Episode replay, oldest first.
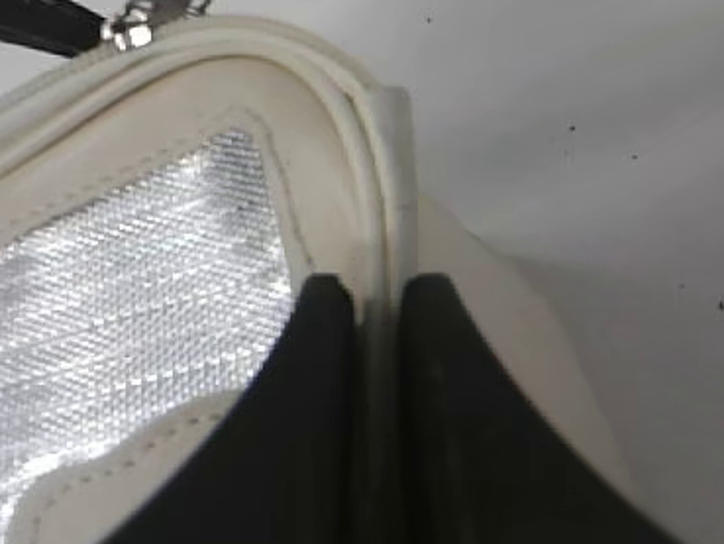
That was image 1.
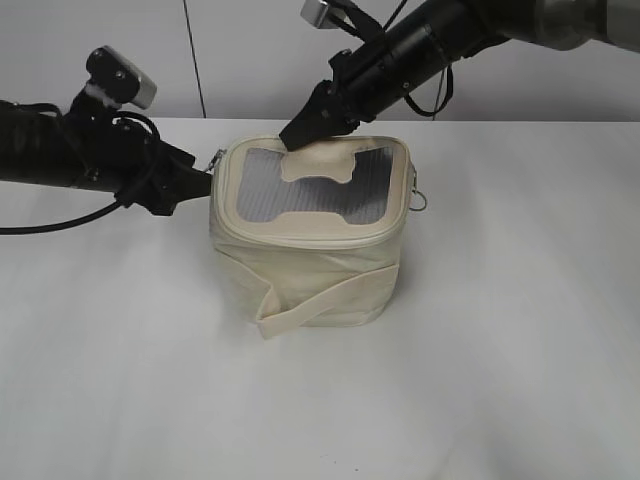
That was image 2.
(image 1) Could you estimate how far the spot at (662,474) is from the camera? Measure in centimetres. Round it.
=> ~23 cm
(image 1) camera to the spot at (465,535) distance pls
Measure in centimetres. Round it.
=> ~7 cm
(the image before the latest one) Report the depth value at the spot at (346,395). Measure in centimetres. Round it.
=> ~10 cm
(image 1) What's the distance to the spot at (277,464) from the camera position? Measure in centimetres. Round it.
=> ~8 cm
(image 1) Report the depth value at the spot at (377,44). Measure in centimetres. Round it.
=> ~29 cm
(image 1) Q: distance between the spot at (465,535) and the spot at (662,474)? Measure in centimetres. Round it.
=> ~17 cm
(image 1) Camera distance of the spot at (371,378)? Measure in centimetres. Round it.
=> ~11 cm
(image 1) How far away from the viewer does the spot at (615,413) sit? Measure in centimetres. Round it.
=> ~24 cm
